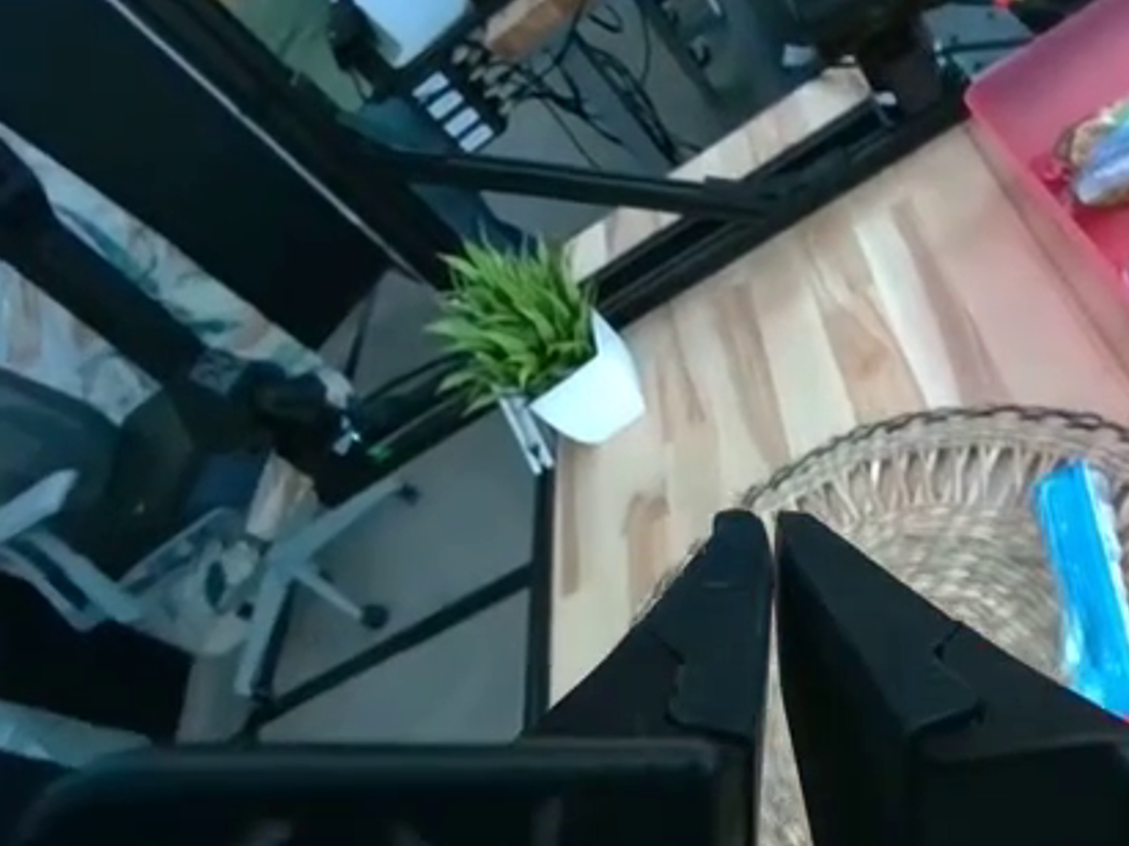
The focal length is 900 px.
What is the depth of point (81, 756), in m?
2.008
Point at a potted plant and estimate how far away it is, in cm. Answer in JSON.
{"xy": [545, 355], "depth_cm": 59.2}
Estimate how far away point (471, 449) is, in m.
2.396
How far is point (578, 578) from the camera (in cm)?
58.9
